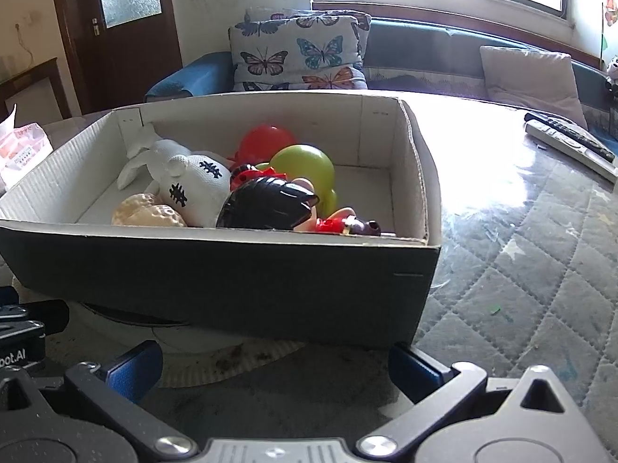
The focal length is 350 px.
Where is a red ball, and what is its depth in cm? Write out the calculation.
Position in the image: (266, 141)
Opposite edges: (235, 162), (284, 129)
Span in pixels = √((284 − 235)² + (162 − 129)²) = 59 px
Physical span ≈ 4.7 cm
Distance = focal length × physical span ÷ span in pixels = 350 × 4.7 ÷ 59 = 27.9 cm
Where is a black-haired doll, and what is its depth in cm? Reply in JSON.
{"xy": [270, 207], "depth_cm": 16.7}
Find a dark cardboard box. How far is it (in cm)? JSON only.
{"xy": [210, 283], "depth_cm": 15.8}
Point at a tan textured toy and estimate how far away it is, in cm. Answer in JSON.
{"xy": [146, 216], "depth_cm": 20.4}
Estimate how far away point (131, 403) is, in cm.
7.1
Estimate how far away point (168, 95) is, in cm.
115.7
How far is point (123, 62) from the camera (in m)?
1.98
